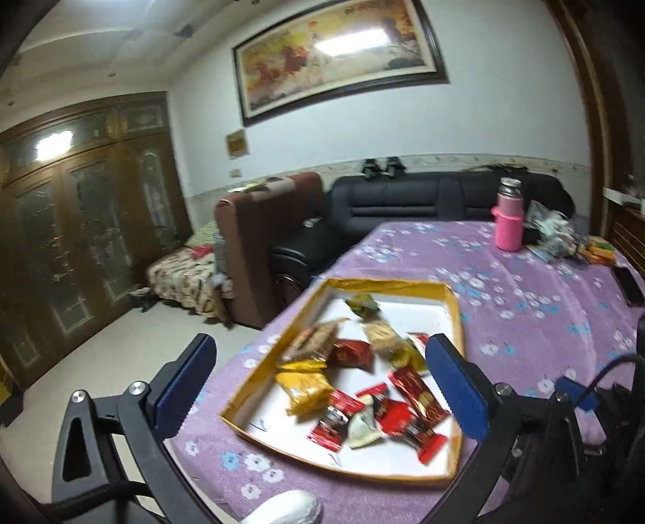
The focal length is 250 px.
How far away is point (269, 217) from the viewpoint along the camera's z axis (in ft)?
4.90

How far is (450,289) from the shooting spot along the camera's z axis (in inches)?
14.08

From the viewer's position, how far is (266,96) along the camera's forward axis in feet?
6.11

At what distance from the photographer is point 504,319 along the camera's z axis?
0.32 meters

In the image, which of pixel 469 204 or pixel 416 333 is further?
pixel 469 204

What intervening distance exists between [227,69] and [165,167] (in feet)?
4.70

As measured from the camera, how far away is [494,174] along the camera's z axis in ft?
4.16

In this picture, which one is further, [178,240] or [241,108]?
[178,240]

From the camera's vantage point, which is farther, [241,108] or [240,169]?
[240,169]

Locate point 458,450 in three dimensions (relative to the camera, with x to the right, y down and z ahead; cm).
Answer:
(11.4, 15.2, 13.8)

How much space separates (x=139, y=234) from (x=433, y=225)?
2.97 meters

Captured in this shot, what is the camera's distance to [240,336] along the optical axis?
1.61 meters

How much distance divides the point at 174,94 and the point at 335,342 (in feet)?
12.12

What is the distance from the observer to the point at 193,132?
7.970 ft

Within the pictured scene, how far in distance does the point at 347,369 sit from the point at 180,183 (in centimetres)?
331.4

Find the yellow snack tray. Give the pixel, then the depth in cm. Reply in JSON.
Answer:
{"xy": [455, 318], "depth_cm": 30.6}

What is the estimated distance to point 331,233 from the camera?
168.5cm

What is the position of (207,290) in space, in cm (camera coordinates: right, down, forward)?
(-80.7, 17.6, 165.1)
